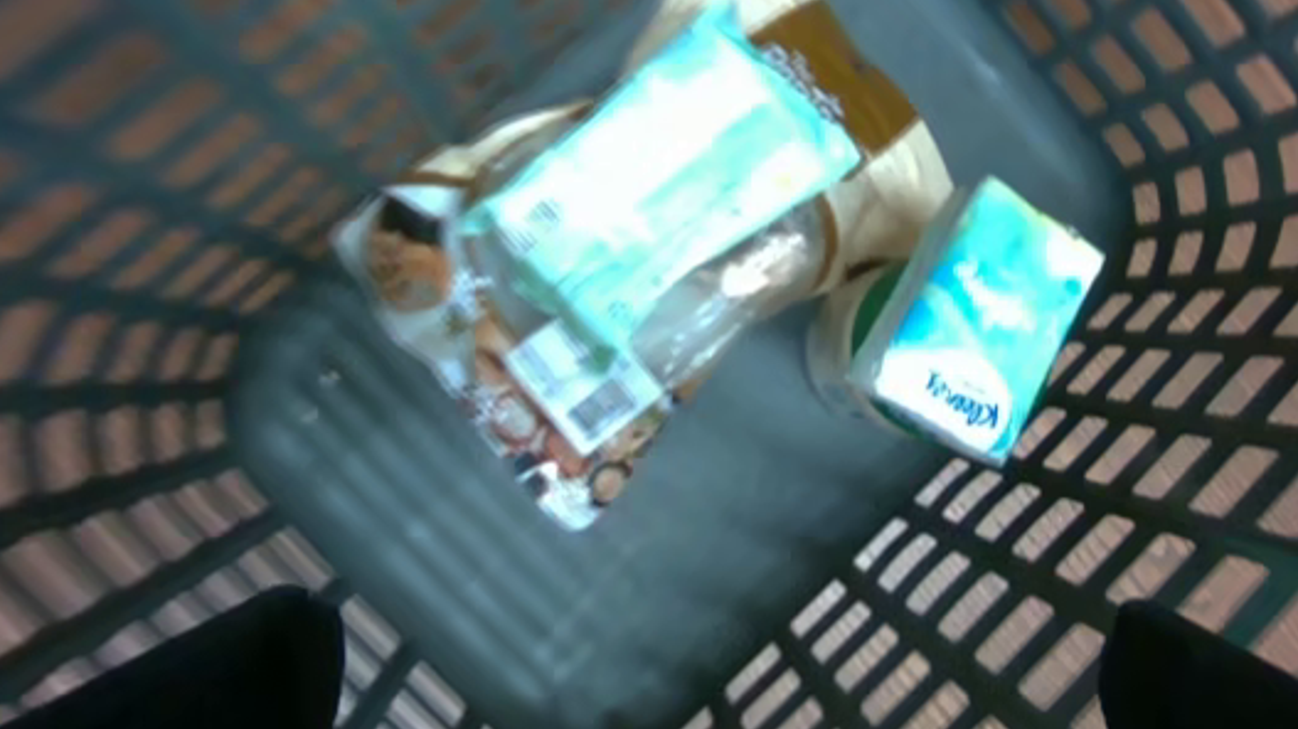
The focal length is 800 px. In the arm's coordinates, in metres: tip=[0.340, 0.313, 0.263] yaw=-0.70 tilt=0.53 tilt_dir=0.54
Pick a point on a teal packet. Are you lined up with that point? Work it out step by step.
Teal packet: pixel (703, 149)
Spot straight below the gripper: (606, 460)
Gap right in the picture ≈ 0.031 m
Gap up in the picture ≈ 0.114 m
Picture right, in the arm's axes = (cos(yaw), sin(yaw)) = (cos(-0.70), sin(-0.70)) = (0.765, -0.644)
Picture up, in the arm's axes = (-sin(yaw), cos(yaw)) = (0.644, 0.765)
Move = gap right * picture right + gap up * picture up = 0.031 * (0.765, -0.644) + 0.114 * (0.644, 0.765) = (0.097, 0.067) m
Target = tip + move = (0.340, 0.313) + (0.097, 0.067) = (0.437, 0.380) m
Length of the move = sqrt(0.097^2 + 0.067^2) = 0.118 m
Lined up (within 0.02 m)? 0.118 >= 0.02, so no
